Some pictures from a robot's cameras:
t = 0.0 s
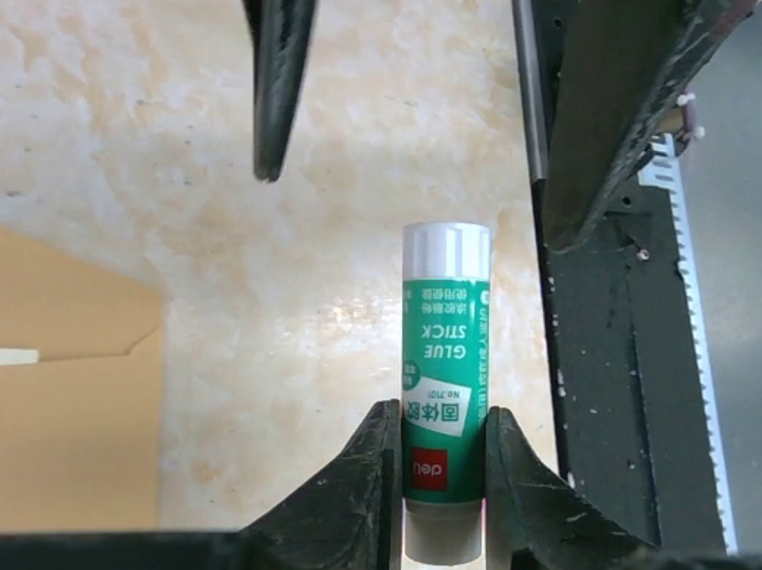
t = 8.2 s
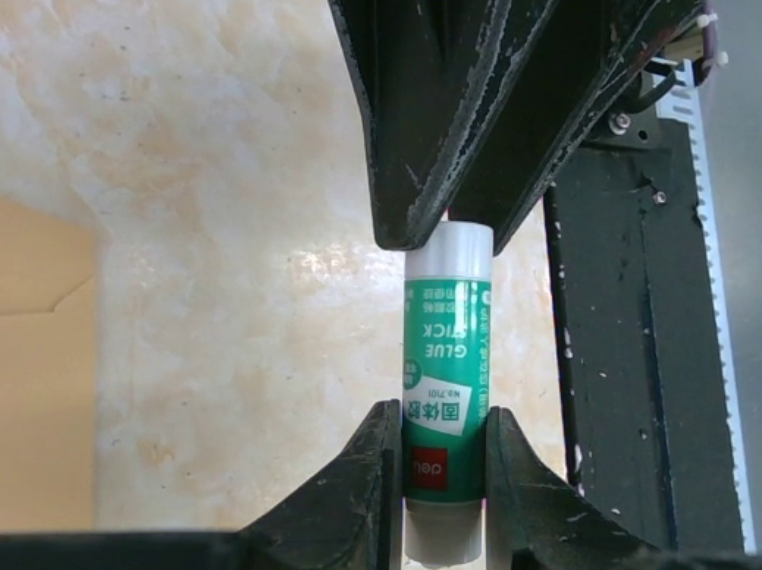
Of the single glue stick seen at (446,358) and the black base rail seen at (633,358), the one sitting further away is the black base rail.
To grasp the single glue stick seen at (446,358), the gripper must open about 1.9 cm.
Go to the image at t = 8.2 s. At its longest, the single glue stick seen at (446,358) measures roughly 7.3 cm.
